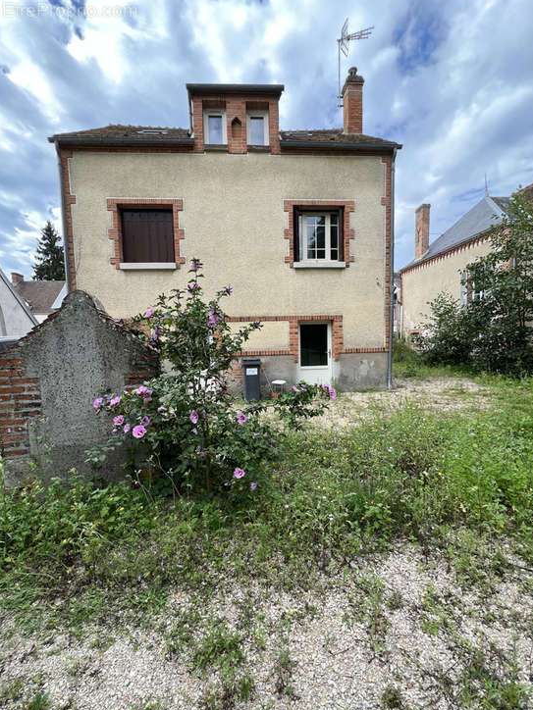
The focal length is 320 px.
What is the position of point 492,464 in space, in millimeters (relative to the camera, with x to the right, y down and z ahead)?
(2129, 1038, 3024)

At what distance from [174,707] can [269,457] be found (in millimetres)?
1769

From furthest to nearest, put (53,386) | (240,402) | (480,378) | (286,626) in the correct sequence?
(480,378), (240,402), (53,386), (286,626)

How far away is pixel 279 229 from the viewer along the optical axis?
831cm

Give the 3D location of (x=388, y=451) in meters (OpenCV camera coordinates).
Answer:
(1.43, 1.15, 3.76)

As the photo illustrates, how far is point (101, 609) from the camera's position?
1.84m

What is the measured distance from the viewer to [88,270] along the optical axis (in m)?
7.76

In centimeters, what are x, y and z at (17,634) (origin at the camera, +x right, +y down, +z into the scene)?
(-141, 158, 172)

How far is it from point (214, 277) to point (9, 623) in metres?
7.30

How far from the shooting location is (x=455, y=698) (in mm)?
1375

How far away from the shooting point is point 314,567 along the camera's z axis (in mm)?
2169

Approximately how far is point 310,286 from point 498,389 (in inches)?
207

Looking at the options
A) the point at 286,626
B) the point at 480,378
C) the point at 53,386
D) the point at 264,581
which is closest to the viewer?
the point at 286,626

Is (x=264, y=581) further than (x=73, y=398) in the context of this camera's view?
No

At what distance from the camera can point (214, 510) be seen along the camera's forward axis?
107 inches

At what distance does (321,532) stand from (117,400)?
76.4 inches

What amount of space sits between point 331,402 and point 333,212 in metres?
5.11

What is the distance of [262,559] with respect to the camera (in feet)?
7.32

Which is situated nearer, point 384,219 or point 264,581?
point 264,581

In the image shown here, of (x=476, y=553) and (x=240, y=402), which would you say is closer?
(x=476, y=553)

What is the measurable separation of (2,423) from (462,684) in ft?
12.1

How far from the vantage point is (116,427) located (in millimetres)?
2799

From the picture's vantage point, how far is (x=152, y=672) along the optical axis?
1498mm
